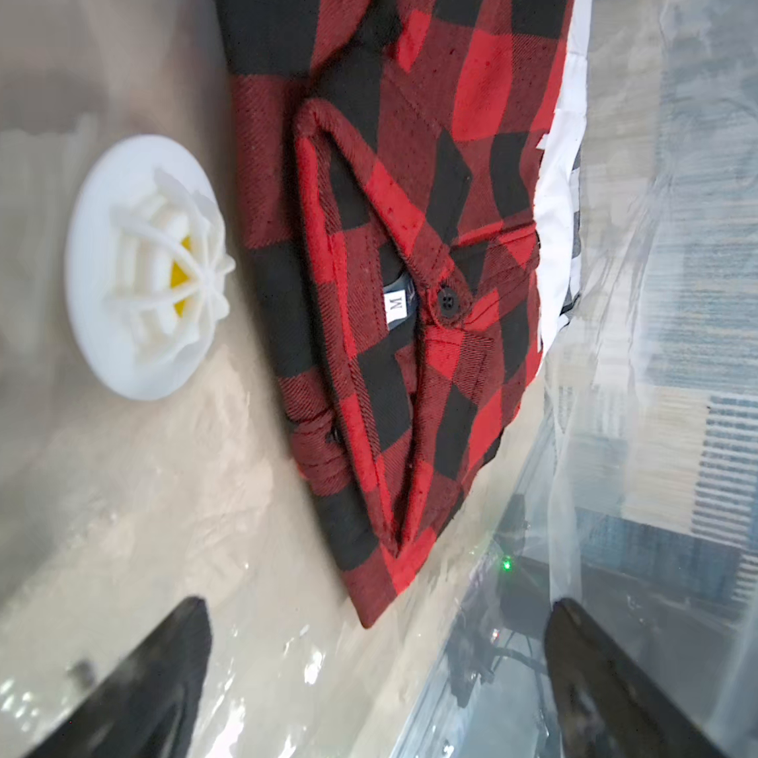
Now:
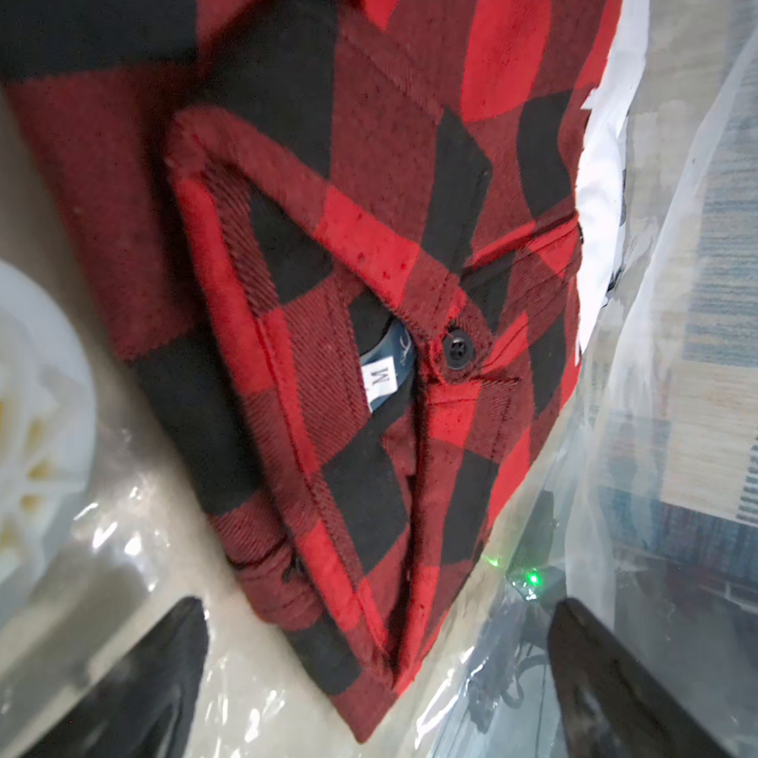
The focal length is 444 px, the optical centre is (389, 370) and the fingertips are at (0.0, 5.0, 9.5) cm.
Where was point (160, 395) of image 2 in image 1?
[264, 279]
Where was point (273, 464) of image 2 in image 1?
[331, 338]
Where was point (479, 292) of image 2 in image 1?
[463, 264]
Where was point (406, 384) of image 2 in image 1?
[411, 320]
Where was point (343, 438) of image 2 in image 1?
[371, 339]
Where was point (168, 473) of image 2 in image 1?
[255, 349]
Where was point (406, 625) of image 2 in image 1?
[407, 507]
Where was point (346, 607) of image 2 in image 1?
[368, 470]
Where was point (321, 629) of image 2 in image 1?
[346, 496]
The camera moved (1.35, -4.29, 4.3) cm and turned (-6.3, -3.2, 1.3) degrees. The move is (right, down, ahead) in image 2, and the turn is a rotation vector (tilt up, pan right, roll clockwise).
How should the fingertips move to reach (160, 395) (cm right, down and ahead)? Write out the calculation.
Same point in image 1: (264, 279)
Lens distortion: small
With the camera's turn undone = (264, 279) rotated by (6.3, 3.2, -1.3) degrees = (285, 231)
Disparity in y = 231 - 395 = -164 px
Pixels from centre = 231 - 370 = -139 px
Depth = (focal length * move down - pixels from centre * move ahead) / disparity = (444 * (-4.29) - (-139) * 4.3) / (-164) = (-1904.76 - (-597.7)) / (-164) = -1307.06 / (-164) = 8.0 cm
Right of the camera = (x - centre x) * depth / focal length = (160 - 389) * 8.0 / 444 = -4.1 cm
Down from the camera = (y - centre y) * depth / focal length = (395 - 370) * 8.0 / 444 = 0.5 cm
From the fingertips = (right, down, depth) - fingertips = (-4.1, 0.5, 8.0) - (0.0, 5.0, 9.5) = (-4.1, -4.5, -1.5) cm
Would closing now pinch that exact spot? no
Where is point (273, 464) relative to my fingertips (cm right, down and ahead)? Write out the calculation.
Same point in image 1: (331, 338)
Lens distortion: small
With the camera's turn undone = (331, 338) rotated by (6.3, 3.2, -1.3) degrees = (354, 290)
Disparity in y = 290 - 464 = -174 px
Pixels from centre = 290 - 370 = -80 px
Depth = (focal length * move down - pixels from centre * move ahead) / disparity = (444 * (-4.29) - (-80) * 4.3) / (-174) = (-1904.76 - (-344)) / (-174) = -1560.76 / (-174) = 9.0 cm
Right of the camera = (x - centre x) * depth / focal length = (273 - 389) * 9.0 / 444 = -2.4 cm
Down from the camera = (y - centre y) * depth / focal length = (464 - 370) * 9.0 / 444 = 1.9 cm
From the fingertips = (right, down, depth) - fingertips = (-2.4, 1.9, 9.0) - (0.0, 5.0, 9.5) = (-2.4, -3.1, -0.5) cm
Would closing now pinch that exact spot? no
